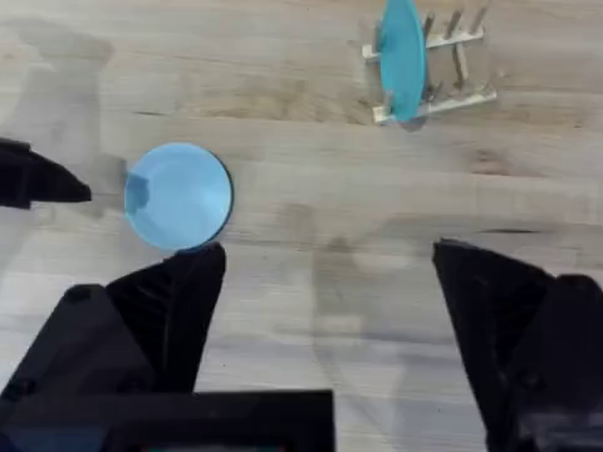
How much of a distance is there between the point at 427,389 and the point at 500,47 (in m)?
0.367

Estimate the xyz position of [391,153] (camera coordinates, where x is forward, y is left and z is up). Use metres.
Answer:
(0.480, -0.095, 0.076)

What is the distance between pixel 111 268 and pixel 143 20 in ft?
0.903

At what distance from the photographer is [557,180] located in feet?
1.513

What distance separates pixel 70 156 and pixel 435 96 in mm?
397

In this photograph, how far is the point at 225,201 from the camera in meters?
0.488

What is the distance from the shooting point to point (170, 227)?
0.495 meters

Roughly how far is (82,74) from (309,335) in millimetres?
380

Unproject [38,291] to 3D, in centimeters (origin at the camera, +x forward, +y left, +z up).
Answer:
(51.1, 28.3, -7.1)

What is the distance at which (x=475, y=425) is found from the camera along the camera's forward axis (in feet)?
1.497

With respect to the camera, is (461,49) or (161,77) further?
(161,77)

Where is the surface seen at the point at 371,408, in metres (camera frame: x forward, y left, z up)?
(0.468, -0.071, -0.187)

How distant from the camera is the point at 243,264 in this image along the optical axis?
49.0 cm

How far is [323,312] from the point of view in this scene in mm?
478

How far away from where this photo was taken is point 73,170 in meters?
0.515

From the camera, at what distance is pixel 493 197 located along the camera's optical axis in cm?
46.7

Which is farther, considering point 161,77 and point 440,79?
point 161,77

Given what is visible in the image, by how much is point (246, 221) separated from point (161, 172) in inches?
4.17

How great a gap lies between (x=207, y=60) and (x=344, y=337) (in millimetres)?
332

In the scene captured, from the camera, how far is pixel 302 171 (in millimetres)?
489
